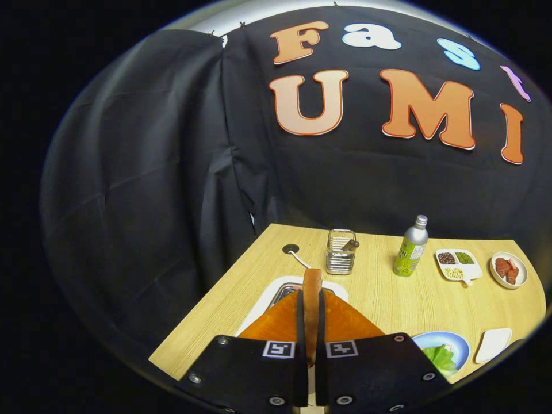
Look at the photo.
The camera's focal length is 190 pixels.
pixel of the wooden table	(398, 299)
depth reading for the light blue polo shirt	No light blue polo shirt visible
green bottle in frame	YES
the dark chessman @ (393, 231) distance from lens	Can't see any dark chessman
